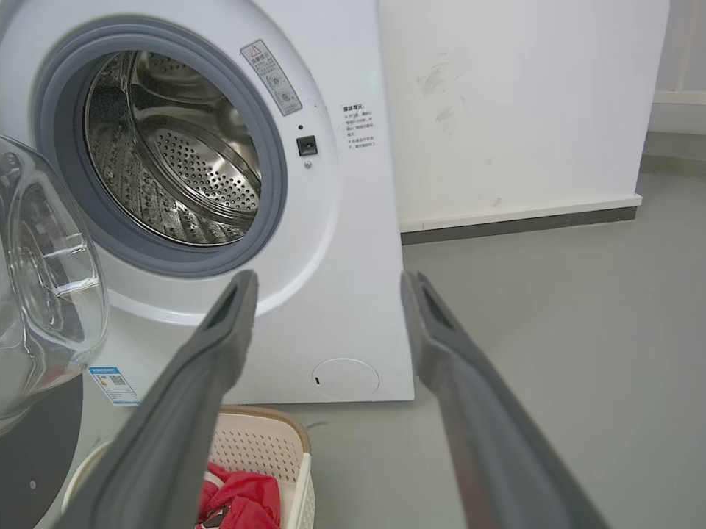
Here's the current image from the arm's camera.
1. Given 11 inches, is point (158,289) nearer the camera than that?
no
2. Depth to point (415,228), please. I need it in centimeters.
110.1 centimeters
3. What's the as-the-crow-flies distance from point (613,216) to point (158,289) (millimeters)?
1176 millimeters
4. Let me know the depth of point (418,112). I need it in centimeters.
94.0 centimeters
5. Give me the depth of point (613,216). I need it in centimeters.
106.6 centimeters
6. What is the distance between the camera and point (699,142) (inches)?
52.7 inches
